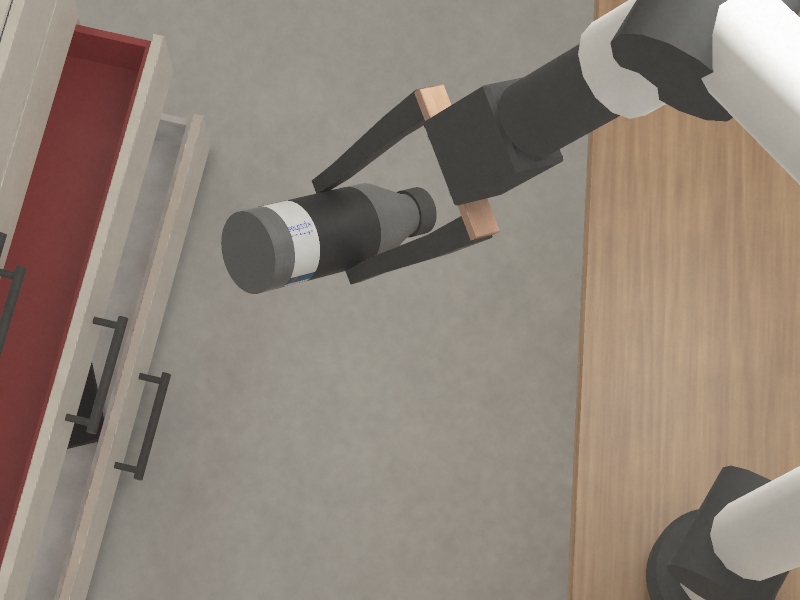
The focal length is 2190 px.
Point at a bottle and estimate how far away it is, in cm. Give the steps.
Position in the image: (320, 234)
Opposite edges: (319, 193), (339, 272)
Apparent size = √((339 - 319)² + (272 - 193)²) = 81 px
Physical size ≈ 4.9 cm
Distance = focal length · physical size / apparent size = 2190 · 4.9 / 81 = 132.5 cm
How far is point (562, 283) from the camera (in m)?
2.64
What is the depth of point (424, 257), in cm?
127.7
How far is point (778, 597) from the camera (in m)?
1.63
